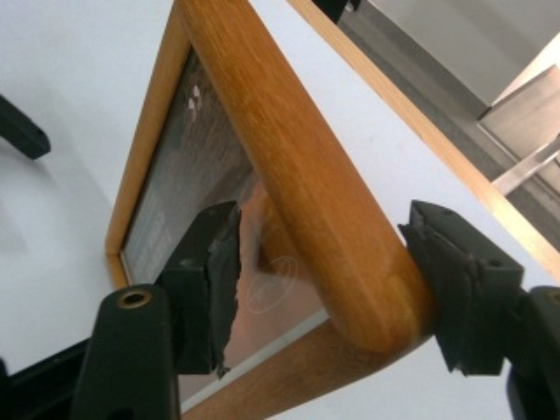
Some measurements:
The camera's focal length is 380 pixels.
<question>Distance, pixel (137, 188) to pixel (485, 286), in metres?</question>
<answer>0.161 metres</answer>
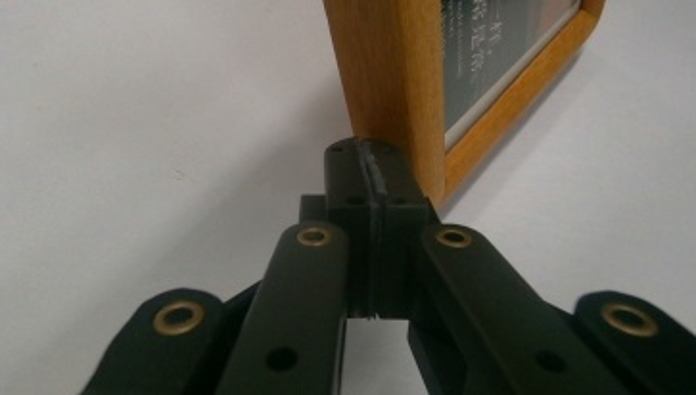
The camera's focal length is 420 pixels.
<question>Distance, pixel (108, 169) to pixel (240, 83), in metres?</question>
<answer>0.050 metres</answer>
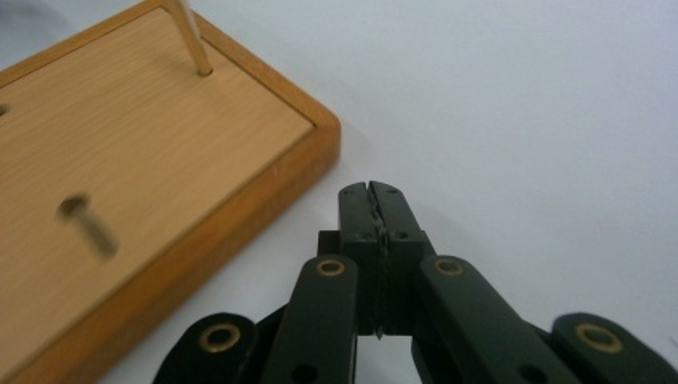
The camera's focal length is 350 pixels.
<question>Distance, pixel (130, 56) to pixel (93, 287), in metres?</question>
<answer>0.096 metres</answer>
